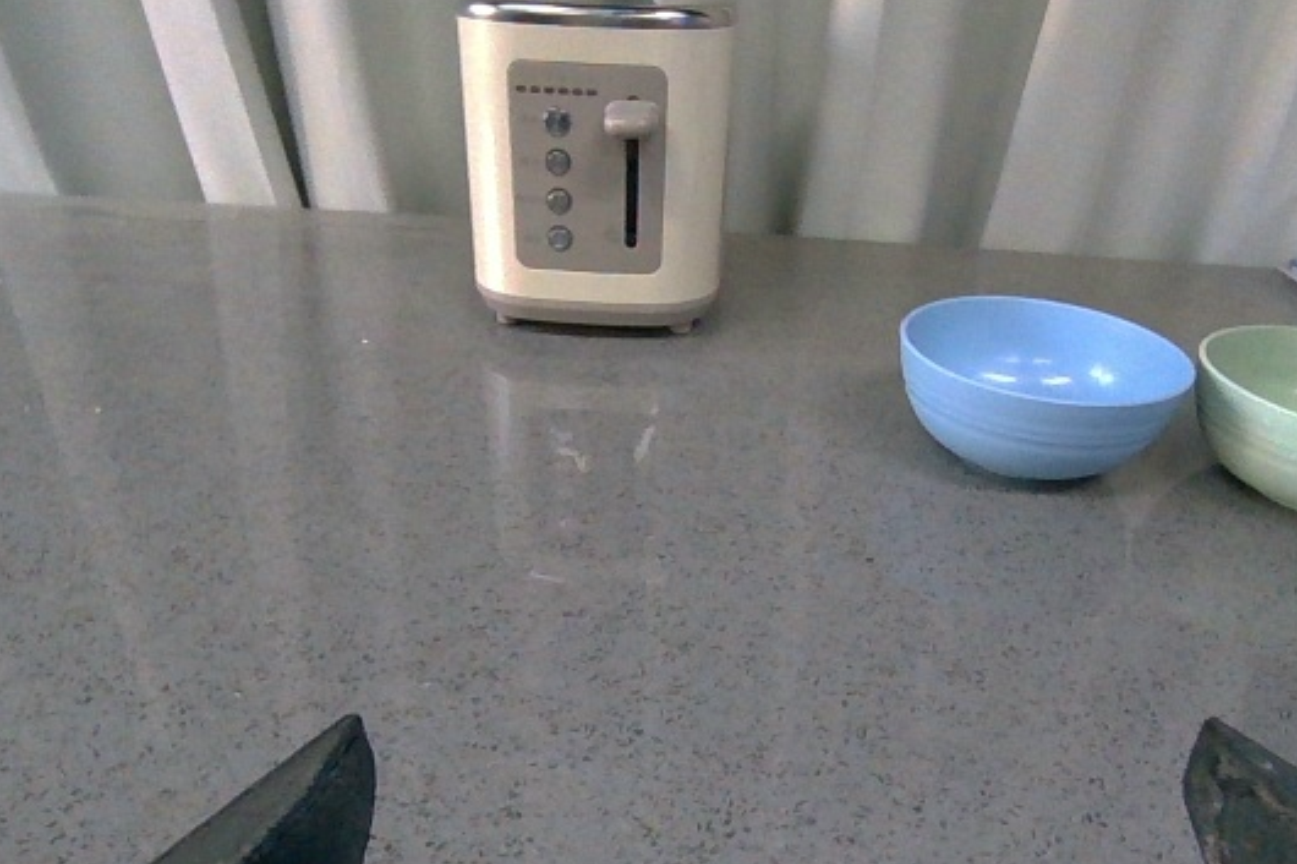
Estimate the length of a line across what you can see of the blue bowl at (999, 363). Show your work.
True size ~ 12.4 cm
Edges: (906, 387), (1188, 387)
Apparent size = 1188 - 906 = 282 px
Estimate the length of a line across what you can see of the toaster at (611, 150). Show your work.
True size ~ 14.1 cm
Edges: (465, 143), (722, 157)
Apparent size = sqrt((722 - 465)**2 + (157 - 143)**2) = 257 px
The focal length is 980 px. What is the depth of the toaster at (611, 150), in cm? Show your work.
Depth = focal length * true size / apparent size = 980 * 14.1 / 257 = 53.8 cm
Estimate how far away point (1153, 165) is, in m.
0.764
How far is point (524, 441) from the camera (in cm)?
47.7
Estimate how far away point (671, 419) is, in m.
0.504
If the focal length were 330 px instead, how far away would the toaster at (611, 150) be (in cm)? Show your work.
Depth = focal length * true size / apparent size = 330 * 14.1 / 257 = 18.1 cm
